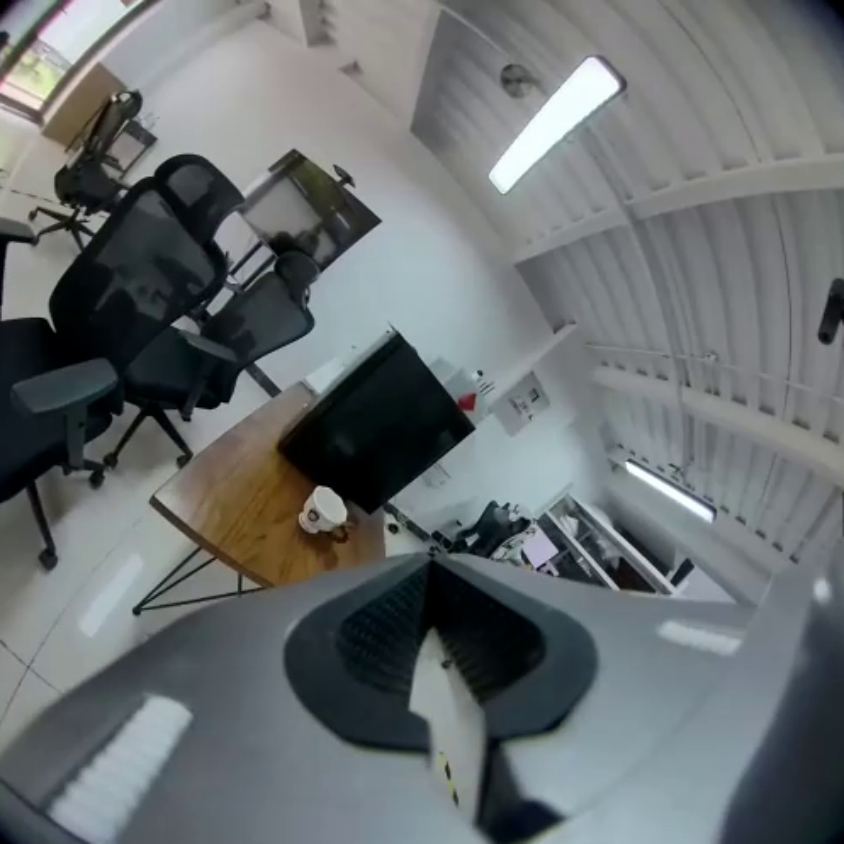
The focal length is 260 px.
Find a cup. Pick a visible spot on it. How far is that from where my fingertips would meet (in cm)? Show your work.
Where the fingertips would meet: at (439, 546), depth: about 11.0 cm
Cup: at (321, 508), depth: about 55.0 cm
Ahead = object depth - fingertip depth = 55.0 - 11.0 = 44.0 cm
Right of the fingertips: about -23.7 cm
Down from the fingertips: about 13.1 cm
Total distance = sqrt(ahead^2 + right^2 + down^2) = sqrt(44.0^2 + (-23.7)^2 + 13.1^2) = 51.7 cm
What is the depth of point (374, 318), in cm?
213.5
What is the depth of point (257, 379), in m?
2.063
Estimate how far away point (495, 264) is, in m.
2.201
